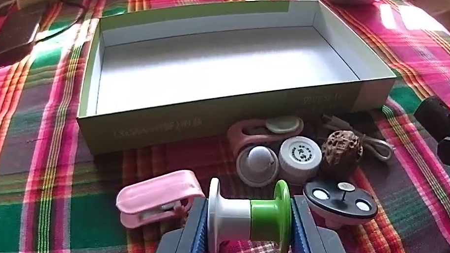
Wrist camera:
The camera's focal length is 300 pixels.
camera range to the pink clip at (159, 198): 15.1 centimetres.
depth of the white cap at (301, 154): 18.5 centimetres.
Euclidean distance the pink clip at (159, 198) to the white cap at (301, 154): 8.9 centimetres.
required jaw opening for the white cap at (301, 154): 2.6 centimetres.
